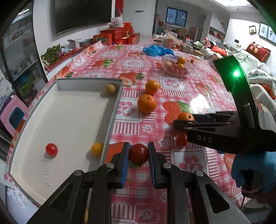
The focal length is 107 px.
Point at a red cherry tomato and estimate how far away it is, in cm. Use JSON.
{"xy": [139, 154], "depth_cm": 10.2}
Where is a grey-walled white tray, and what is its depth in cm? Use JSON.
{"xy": [114, 110], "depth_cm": 17.3}
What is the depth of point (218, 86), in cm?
34.6
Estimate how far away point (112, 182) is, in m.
0.062
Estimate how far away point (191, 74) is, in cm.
36.4
